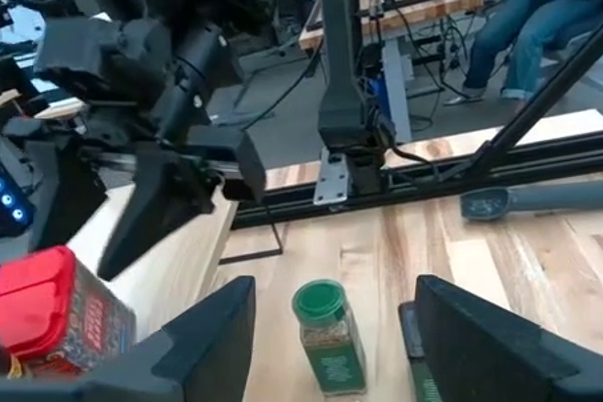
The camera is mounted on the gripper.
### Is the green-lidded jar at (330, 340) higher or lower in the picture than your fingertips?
Lower.

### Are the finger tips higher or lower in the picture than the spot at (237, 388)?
Higher.

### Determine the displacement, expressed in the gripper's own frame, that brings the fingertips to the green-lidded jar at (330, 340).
1.2 centimeters to the right, 15.3 centimeters down and 20.0 centimeters forward.

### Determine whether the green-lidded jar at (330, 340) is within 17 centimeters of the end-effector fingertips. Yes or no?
No.

